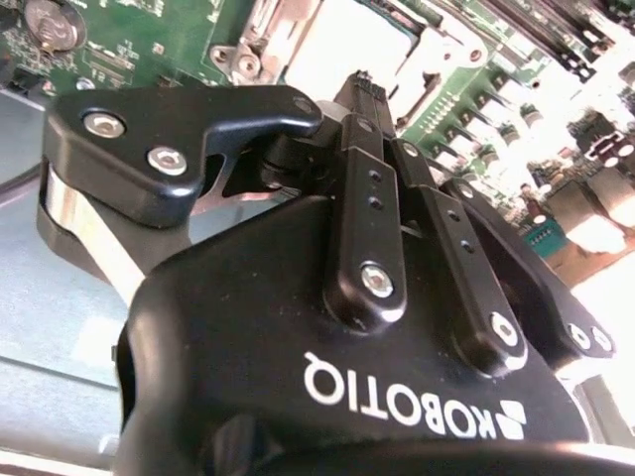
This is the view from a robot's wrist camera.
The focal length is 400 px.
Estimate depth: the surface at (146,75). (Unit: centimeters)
18.2 centimeters
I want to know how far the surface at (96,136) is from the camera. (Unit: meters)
0.067 meters
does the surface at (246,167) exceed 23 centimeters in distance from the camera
no
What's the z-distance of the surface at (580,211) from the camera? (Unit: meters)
0.196 meters
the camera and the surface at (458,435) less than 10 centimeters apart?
yes
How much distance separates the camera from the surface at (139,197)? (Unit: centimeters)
6.7 centimeters
